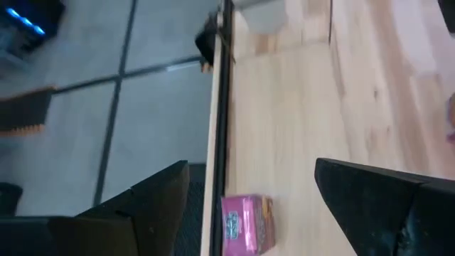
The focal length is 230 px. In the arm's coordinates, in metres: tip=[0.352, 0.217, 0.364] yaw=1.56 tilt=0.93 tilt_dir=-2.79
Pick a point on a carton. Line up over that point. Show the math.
Carton: pixel (247, 224)
Going straight down, the gripper lands at: (323, 228)
Error right in the image ≈ -0.077 m
Error up in the image ≈ -0.002 m
Image right, in the arm's axes = (cos(yaw), sin(yaw)) = (cos(1.56), sin(1.56)) = (0.011, 1.000)
Image up, in the arm's axes = (-sin(yaw), cos(yaw)) = (-1.000, 0.011)
Move = error right * image right + error up * image up = -0.077 * (0.011, 1.000) + (-0.002) * (-1.000, 0.011) = (0.001, -0.077) m
Goal = tip + move = (0.352, 0.217) + (0.001, -0.077) = (0.353, 0.140) m
Distance to move = sqrt(0.001^2 + (-0.077)^2) = 0.077 m
Already lined up (within 0.02 m)? 0.077 >= 0.02, so no
